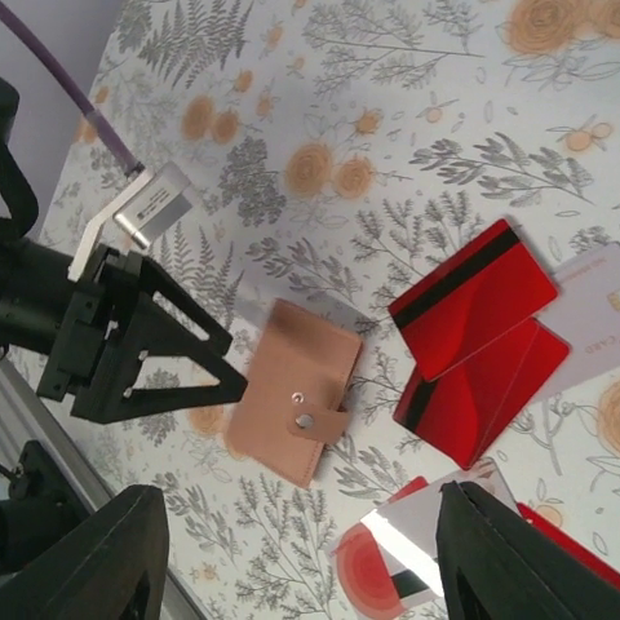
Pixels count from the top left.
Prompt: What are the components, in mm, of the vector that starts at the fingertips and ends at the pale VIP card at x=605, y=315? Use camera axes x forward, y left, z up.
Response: (171, -146, 34)

